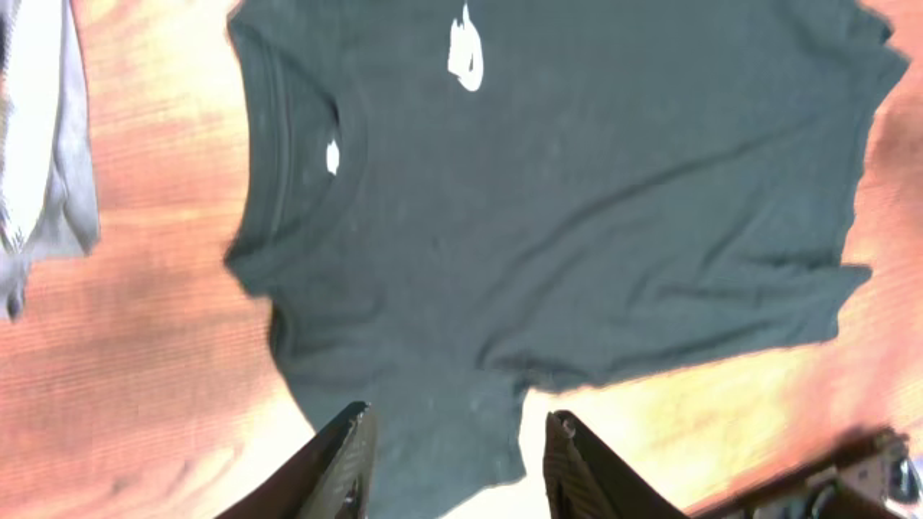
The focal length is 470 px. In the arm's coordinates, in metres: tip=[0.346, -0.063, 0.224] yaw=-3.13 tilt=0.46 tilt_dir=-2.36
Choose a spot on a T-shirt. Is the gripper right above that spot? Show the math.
T-shirt: at (568, 228)
Where the gripper would land: (346, 262)
Gap right in the image ~ 0.169 m
Gap up in the image ~ 0.020 m
Image right, in the arm's axes = (cos(yaw), sin(yaw)) = (cos(-3.13), sin(-3.13)) = (-1.000, -0.012)
Image up, in the arm's axes = (-sin(yaw), cos(yaw)) = (0.012, -1.000)
Move = gap right * image right + gap up * image up = 0.169 * (-1.000, -0.012) + 0.020 * (0.012, -1.000) = (-0.169, -0.022) m
Goal = tip + move = (0.346, -0.063) + (-0.169, -0.022) = (0.177, -0.085) m
Length of the move = sqrt((-0.169)**2 + (-0.022)**2) = 0.170 m
Lined up (within 0.02 m)? 0.170 >= 0.02, so no
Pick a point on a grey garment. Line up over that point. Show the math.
Grey garment: at (65, 237)
Where the gripper would land: (346, 262)
Gap right in the image ~ -0.146 m
Gap up in the image ~ 0.022 m
Image right, in the arm's axes = (cos(yaw), sin(yaw)) = (cos(-3.13), sin(-3.13)) = (-1.000, -0.012)
Image up, in the arm's axes = (-sin(yaw), cos(yaw)) = (0.012, -1.000)
Move = gap right * image right + gap up * image up = -0.146 * (-1.000, -0.012) + 0.022 * (0.012, -1.000) = (0.146, -0.020) m
Goal = tip + move = (0.346, -0.063) + (0.146, -0.020) = (0.492, -0.083) m
Length of the move = sqrt(0.146**2 + (-0.020)**2) = 0.147 m
Already lined up (within 0.02 m)? 0.147 >= 0.02, so no
